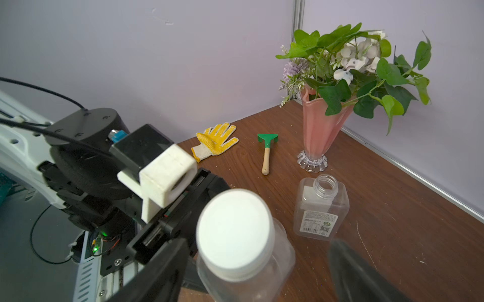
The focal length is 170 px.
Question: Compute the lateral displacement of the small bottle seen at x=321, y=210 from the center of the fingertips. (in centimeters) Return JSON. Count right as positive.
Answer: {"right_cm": 12.8}

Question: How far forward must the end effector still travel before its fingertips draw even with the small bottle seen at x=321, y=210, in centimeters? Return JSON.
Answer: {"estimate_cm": 17.3}

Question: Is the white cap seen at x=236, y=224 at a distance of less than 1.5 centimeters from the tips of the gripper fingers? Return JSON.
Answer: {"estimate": false}

